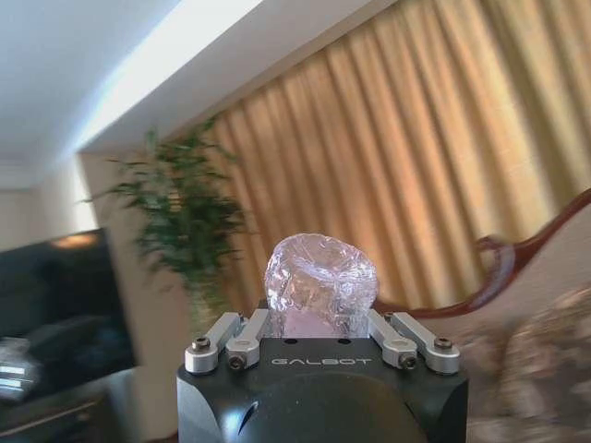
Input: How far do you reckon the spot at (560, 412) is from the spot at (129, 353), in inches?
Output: Approximately 88.4 inches
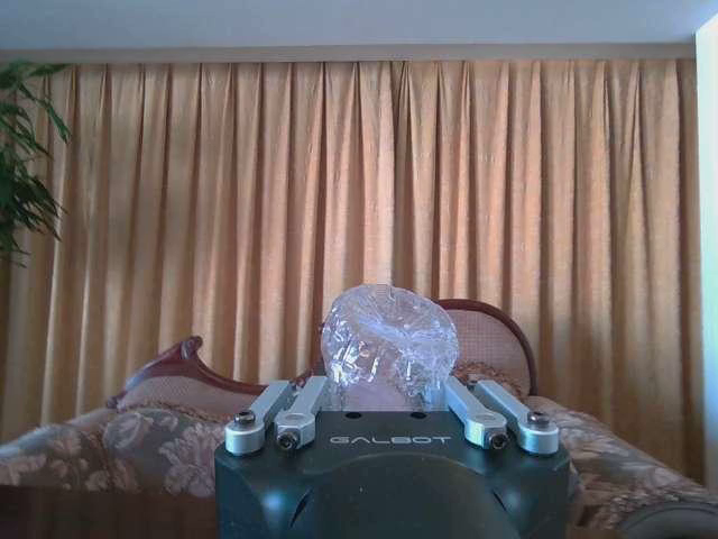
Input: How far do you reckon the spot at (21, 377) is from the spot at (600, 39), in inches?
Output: Approximately 133.9 inches
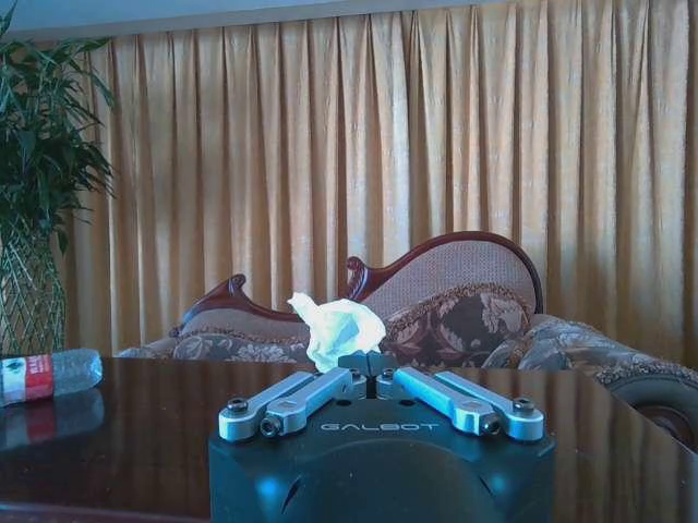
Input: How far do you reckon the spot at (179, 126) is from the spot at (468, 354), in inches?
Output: Approximately 84.5 inches
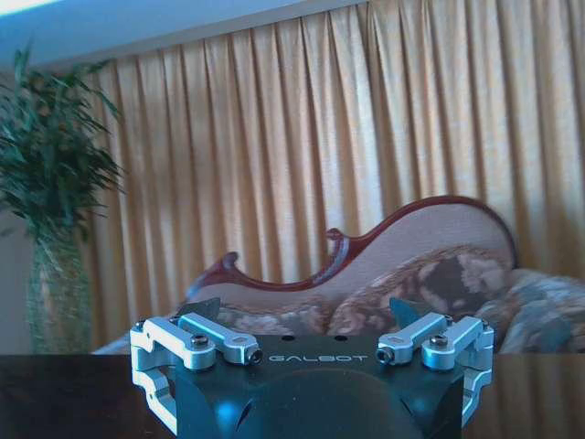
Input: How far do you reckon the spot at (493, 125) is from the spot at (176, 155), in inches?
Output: Approximately 81.4 inches
